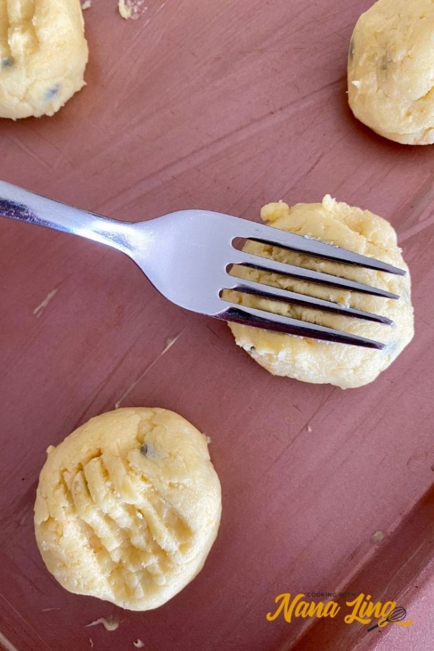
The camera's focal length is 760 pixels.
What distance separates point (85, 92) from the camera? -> I'd say 22.5 centimeters.
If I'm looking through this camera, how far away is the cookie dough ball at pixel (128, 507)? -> Approximately 19.5 centimeters.
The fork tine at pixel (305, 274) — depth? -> That's 19.5 centimeters.
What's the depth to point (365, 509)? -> About 21.4 centimeters.
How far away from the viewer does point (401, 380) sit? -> Roughly 21.6 centimeters from the viewpoint.
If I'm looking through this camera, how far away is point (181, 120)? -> Looks like 22.4 centimeters.
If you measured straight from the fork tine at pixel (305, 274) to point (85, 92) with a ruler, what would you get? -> My estimate is 8.8 centimeters.
